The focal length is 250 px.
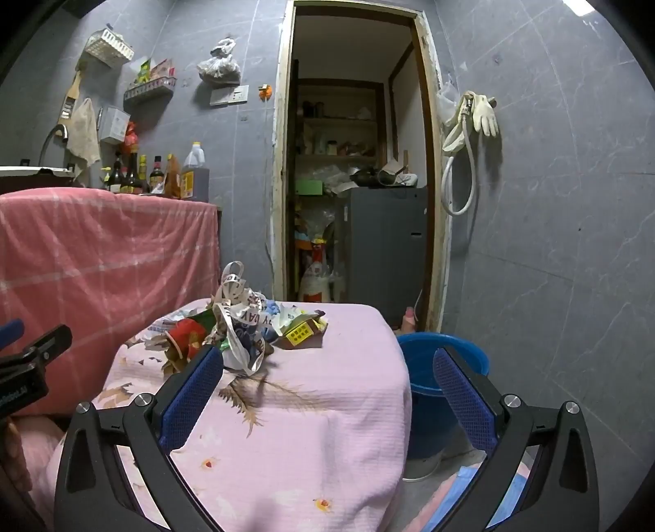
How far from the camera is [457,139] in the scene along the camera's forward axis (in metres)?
0.810

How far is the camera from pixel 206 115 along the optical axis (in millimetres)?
841

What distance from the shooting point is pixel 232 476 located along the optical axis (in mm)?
153

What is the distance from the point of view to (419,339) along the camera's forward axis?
0.648 m

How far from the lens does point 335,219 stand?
1.772m

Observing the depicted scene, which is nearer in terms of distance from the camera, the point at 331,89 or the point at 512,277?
the point at 512,277

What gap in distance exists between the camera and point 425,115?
1008 millimetres

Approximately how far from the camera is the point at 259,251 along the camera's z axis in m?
0.986

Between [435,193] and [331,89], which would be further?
[331,89]

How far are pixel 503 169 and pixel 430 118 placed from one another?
1.514ft

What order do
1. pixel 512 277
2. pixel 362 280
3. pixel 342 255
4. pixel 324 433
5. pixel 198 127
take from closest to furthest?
1. pixel 324 433
2. pixel 512 277
3. pixel 198 127
4. pixel 362 280
5. pixel 342 255

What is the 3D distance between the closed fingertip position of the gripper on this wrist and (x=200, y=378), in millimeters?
67

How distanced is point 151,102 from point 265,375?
52.08 inches

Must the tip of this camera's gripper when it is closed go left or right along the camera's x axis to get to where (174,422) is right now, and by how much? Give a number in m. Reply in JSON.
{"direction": "left", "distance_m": 0.050}

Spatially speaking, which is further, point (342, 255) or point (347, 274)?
point (342, 255)

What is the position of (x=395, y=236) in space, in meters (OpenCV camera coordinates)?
(0.402, -0.210, 1.395)

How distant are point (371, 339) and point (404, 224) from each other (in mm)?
1129

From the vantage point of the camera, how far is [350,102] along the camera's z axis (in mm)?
2039

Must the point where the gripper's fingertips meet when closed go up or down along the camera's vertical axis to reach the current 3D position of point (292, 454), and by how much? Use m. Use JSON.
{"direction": "down", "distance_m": 0.130}

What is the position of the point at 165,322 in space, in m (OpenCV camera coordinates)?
(-0.243, 0.074, 0.322)

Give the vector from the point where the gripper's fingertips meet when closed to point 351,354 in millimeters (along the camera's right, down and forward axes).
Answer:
(38, 81, 222)

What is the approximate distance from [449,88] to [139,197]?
1.257 meters

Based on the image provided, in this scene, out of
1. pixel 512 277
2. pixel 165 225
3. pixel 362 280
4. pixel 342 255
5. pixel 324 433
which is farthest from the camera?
pixel 342 255

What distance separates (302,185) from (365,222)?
91.5 cm

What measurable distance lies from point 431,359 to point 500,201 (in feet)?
2.094

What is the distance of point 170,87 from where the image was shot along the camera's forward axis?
75.0cm

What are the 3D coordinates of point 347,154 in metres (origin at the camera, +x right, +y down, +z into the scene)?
(0.210, -1.101, 2.138)
